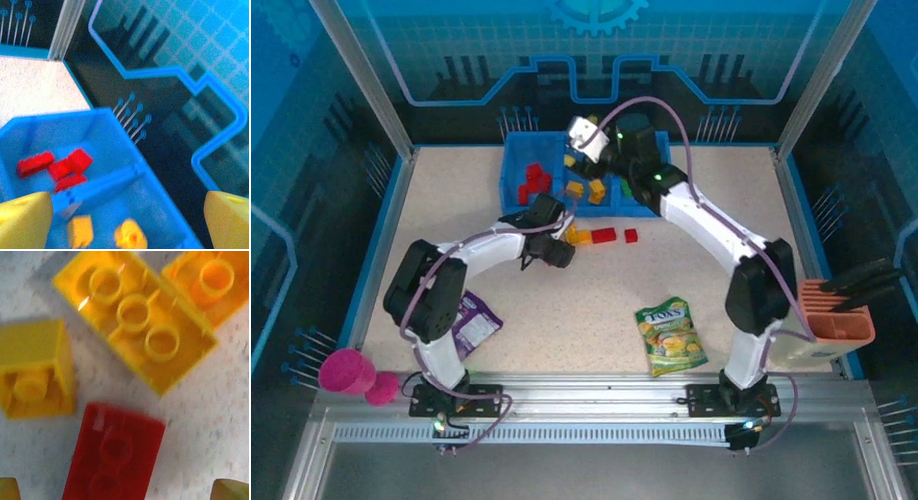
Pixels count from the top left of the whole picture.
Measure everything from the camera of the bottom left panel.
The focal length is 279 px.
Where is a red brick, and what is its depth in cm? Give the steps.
Location: (108, 485)
Edges: (68, 475), (145, 496)
Apparent span = √((145 - 68)² + (496 - 475)²) = 80 px
Physical span ≈ 3.1 cm
Depth = focal length · physical span / apparent span = 279 · 3.1 / 80 = 10.8 cm
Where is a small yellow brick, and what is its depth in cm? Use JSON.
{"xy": [28, 367], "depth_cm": 10.4}
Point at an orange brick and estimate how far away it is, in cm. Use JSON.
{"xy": [217, 274], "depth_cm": 10.8}
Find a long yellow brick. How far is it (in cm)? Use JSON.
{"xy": [135, 314], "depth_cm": 11.1}
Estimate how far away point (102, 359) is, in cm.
13.0
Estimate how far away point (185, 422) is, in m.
0.13
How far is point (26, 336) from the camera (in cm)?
11.4
